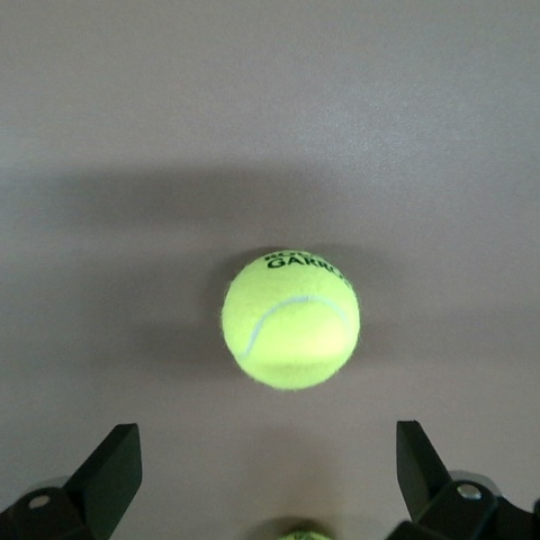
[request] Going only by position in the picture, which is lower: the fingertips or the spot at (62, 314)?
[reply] The fingertips
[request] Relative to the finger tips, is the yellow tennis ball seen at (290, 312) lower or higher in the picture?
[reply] Higher
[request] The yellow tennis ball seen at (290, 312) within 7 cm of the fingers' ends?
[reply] Yes
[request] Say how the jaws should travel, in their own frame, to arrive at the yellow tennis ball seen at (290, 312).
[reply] 0.8 cm to the right, 3.8 cm up, 3.3 cm forward
